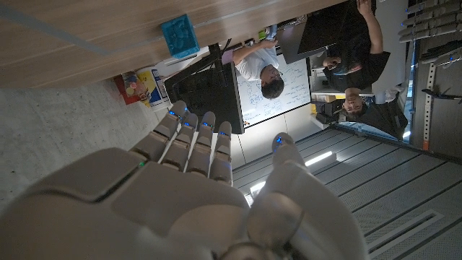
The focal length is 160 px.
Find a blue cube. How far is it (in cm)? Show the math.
Pixel: (180, 35)
Endpoints: (166, 43), (194, 32)
Size in the image = √((194 − 166)² + (43 − 32)²) = 30 px
Real size ≈ 5.7 cm
Depth = focal length × real size ÷ size in the image = 160 × 5.7 ÷ 30 = 30.4 cm
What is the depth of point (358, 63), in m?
1.62
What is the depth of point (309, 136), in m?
2.96
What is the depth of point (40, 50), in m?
0.25
